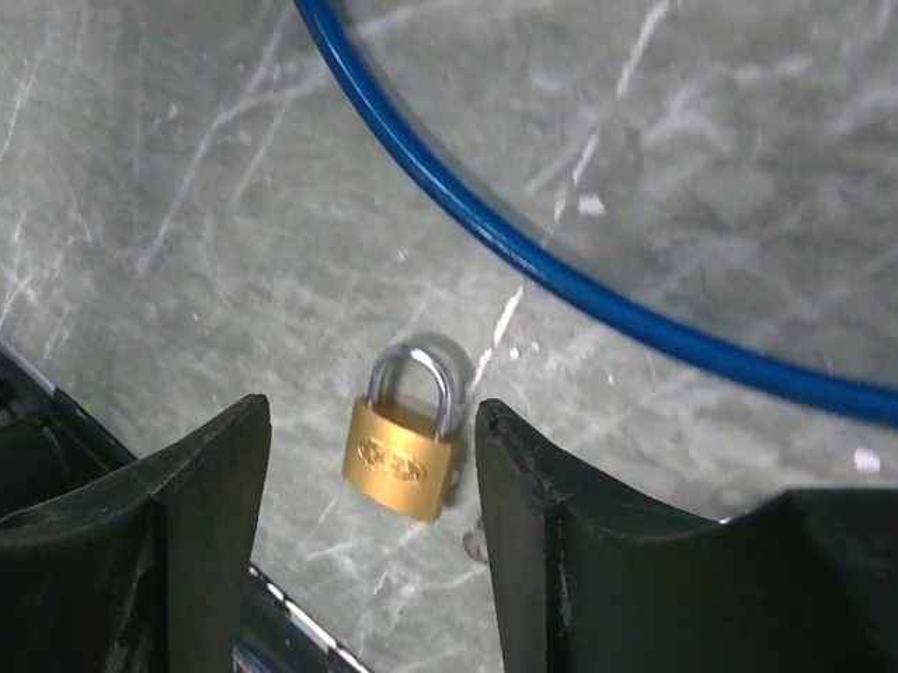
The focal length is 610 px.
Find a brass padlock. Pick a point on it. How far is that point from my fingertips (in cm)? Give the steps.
Where the fingertips would meet: at (373, 410), depth ≈ 14.9 cm
Brass padlock: at (400, 449), depth ≈ 24.9 cm
Ahead = object depth - fingertip depth = 24.9 - 14.9 = 10.0 cm
Right of the fingertips ≈ 0.7 cm
Down from the fingertips ≈ 2.9 cm
Total distance = √(ahead² + right² + down²) = √(10.0² + 0.7² + 2.9²) = 10.4 cm
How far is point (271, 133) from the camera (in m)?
0.266
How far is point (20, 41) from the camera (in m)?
0.344
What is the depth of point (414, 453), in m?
0.246
